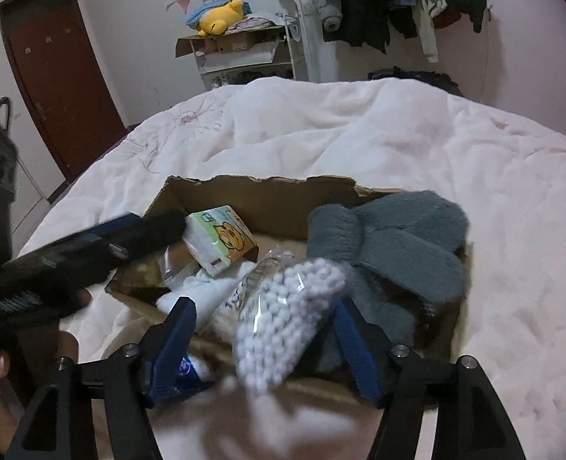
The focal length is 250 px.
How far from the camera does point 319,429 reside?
5.17 inches

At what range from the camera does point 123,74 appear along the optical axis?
6.944ft

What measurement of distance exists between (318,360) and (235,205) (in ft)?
0.508

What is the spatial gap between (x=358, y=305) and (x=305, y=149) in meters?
0.330

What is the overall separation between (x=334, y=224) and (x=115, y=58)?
3315mm

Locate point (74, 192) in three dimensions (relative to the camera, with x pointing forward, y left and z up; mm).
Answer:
(429, 478, 90)

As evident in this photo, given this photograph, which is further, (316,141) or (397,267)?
(316,141)

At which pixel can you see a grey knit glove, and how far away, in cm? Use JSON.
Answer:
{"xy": [399, 244], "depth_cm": 12.4}

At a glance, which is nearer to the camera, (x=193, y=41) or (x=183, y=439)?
(x=183, y=439)

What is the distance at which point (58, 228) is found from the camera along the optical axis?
337 millimetres

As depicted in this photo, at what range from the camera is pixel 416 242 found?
119 millimetres

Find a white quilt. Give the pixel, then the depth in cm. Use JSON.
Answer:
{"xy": [391, 137], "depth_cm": 31.1}

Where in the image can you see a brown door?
(62,79)

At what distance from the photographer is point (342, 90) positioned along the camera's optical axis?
0.504 m

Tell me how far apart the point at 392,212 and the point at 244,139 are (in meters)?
0.402

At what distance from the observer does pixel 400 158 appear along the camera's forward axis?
0.958ft

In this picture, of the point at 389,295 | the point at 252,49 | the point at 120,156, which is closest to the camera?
the point at 389,295

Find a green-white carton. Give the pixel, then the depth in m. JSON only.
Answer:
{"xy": [219, 239], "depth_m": 0.181}

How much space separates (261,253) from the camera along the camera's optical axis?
8.93 inches

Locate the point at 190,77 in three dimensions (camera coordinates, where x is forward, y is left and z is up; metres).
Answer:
(2.025, 0.880, 1.504)

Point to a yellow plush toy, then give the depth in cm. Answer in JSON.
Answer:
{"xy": [223, 18], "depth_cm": 118.1}

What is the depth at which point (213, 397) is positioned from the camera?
6.07 inches

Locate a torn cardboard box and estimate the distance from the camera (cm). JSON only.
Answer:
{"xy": [268, 198], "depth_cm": 20.2}
